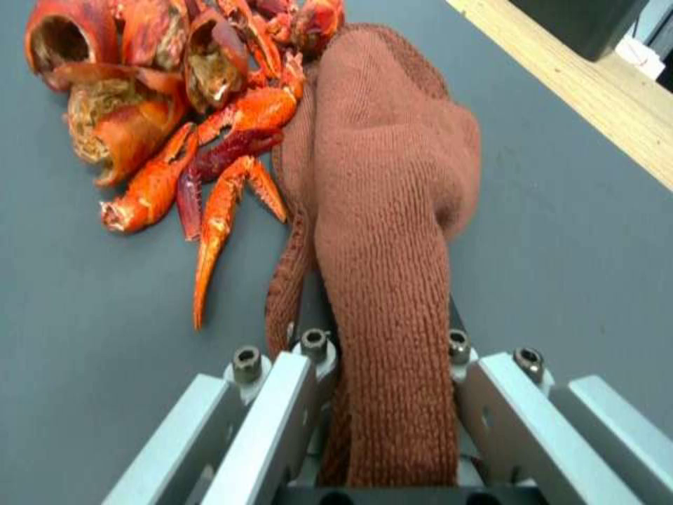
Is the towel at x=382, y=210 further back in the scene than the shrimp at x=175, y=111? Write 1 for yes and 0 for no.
0
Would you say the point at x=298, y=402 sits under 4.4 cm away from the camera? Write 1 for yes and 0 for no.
0
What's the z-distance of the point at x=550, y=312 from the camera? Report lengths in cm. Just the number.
16.1
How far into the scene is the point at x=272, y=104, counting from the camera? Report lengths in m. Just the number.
0.151
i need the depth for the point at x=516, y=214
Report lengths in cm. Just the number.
19.4
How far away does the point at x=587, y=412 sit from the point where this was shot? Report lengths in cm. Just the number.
6.7
